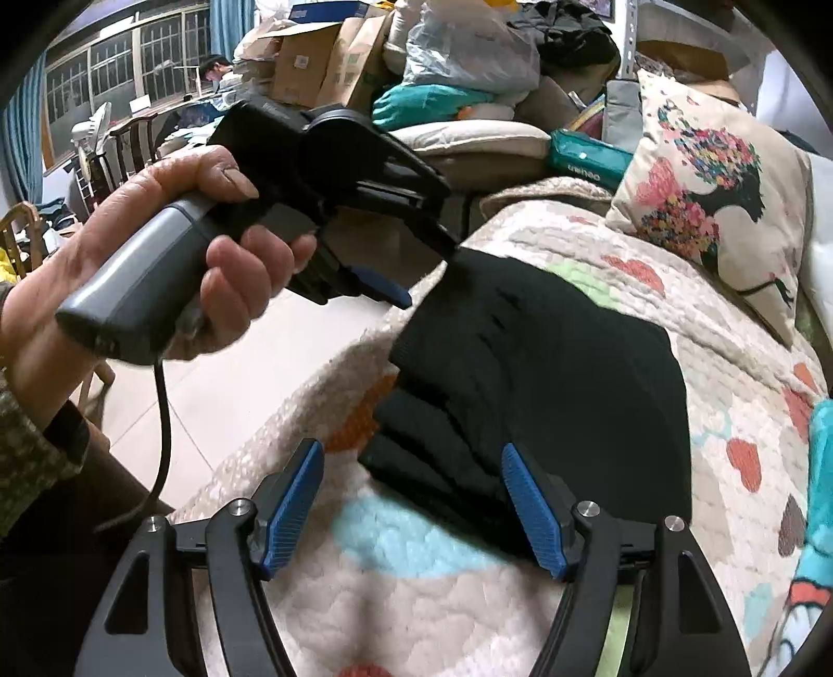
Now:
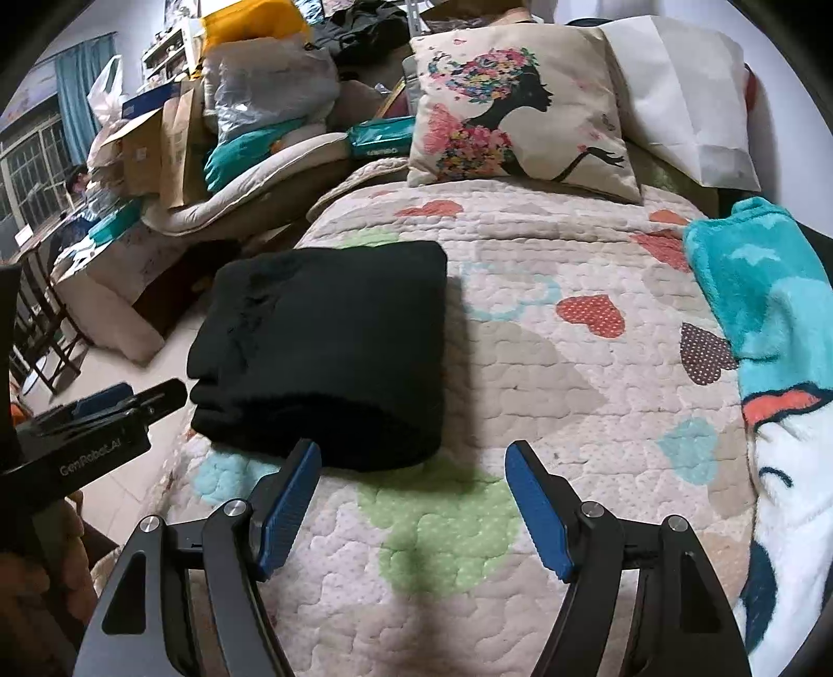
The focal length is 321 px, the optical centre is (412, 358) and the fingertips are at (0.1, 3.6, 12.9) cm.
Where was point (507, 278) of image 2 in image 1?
[699, 395]
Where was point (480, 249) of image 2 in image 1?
[680, 346]
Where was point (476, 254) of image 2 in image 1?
[677, 352]
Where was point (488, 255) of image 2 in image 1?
[686, 358]
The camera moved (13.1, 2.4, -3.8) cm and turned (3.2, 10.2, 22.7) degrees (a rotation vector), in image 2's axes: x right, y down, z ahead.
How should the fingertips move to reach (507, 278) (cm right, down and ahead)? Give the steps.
Match in image 1: (699, 395)
Lens distortion: too large to triangulate
Estimated depth ≈ 28.8 cm
Right of the camera ≈ 9.1 cm
Down from the camera ≈ -7.6 cm
Offset = (right, down, depth) - fingertips = (9.1, -7.6, 28.8) - (0.1, 3.6, 12.9) = (9.0, -11.2, 15.9) cm
Between the fingers? no
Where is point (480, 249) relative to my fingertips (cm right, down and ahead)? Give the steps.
Match in image 1: (680, 346)
Lens distortion: too large to triangulate
Estimated depth ≈ 32.7 cm
Right of the camera ≈ 7.4 cm
Down from the camera ≈ -11.8 cm
Offset = (right, down, depth) - fingertips = (7.4, -11.8, 32.7) - (0.1, 3.6, 12.9) = (7.3, -15.4, 19.8) cm
Between the fingers? no
